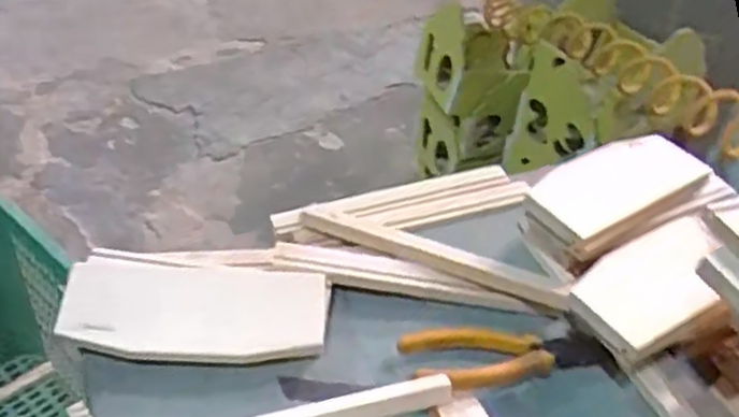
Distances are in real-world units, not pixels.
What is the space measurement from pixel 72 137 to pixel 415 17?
817 millimetres

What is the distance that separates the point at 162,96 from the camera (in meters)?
1.554

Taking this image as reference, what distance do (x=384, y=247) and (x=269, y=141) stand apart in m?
0.932

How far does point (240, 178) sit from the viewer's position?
141.3 centimetres

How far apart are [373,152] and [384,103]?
0.478 feet

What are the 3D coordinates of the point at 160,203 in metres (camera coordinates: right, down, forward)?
(-0.375, -0.009, 1.359)

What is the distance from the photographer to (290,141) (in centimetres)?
150.2

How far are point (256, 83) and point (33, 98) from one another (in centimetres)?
46.3

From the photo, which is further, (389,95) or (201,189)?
(389,95)

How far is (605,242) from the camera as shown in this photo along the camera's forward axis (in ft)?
1.855

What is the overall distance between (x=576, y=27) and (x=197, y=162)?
0.770 m

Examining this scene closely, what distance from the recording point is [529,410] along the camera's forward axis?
0.529 metres

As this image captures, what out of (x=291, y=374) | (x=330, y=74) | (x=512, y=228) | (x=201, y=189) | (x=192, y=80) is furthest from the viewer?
(x=330, y=74)

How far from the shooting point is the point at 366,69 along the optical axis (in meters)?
1.688

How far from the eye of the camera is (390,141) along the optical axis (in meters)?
1.518

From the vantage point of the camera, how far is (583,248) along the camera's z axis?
1.844 ft

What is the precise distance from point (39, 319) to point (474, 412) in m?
0.728

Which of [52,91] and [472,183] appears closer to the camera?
[472,183]

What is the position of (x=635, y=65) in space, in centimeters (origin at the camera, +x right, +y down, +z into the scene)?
(32.1, -17.3, 91.4)

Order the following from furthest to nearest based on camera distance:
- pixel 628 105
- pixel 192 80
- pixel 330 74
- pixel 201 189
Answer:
pixel 330 74, pixel 192 80, pixel 201 189, pixel 628 105

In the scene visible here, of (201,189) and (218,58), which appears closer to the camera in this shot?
(201,189)

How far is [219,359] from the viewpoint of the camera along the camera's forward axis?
52.1cm

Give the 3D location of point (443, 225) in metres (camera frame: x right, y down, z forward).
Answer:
(0.065, 0.015, 0.666)
